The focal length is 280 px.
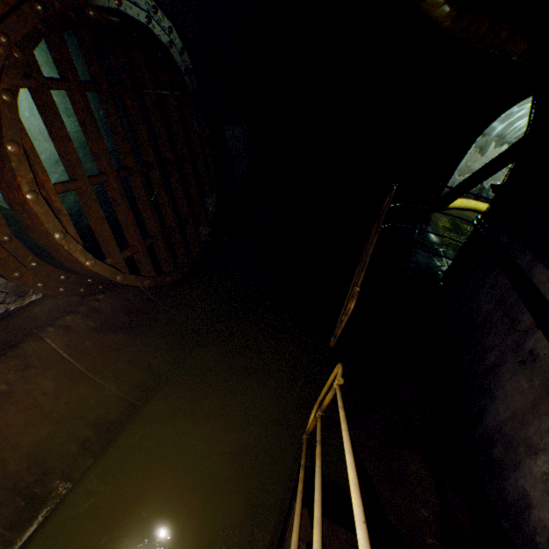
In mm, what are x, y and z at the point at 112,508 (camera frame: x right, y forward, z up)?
(-1362, 2354, -1963)

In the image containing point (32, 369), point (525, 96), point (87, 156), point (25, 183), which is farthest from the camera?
point (525, 96)

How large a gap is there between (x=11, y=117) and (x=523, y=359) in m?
4.35

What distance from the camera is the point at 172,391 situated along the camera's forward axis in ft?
10.8

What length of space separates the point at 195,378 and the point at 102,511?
1.41 metres

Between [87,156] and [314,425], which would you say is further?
[87,156]

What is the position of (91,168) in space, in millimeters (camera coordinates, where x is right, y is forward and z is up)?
(-3033, 4679, 1749)

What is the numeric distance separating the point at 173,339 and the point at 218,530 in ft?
6.74

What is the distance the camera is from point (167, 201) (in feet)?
10.8

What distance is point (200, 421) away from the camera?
3069mm

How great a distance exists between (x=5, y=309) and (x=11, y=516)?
173 cm

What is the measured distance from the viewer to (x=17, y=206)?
2.05 m

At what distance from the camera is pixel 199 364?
3.64 metres

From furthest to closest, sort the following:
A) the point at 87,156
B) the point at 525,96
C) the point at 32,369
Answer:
the point at 525,96 → the point at 87,156 → the point at 32,369

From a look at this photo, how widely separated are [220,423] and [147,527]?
3.32ft

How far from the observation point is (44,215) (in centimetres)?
206

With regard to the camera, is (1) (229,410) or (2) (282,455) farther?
(1) (229,410)

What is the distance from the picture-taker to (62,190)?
225cm

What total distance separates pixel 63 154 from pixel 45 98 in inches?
15.0

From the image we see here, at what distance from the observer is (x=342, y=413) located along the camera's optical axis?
5.94 feet

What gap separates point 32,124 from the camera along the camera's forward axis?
16.0 ft

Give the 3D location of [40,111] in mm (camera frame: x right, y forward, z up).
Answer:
(-1792, 2175, 1250)

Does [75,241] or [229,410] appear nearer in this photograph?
[75,241]
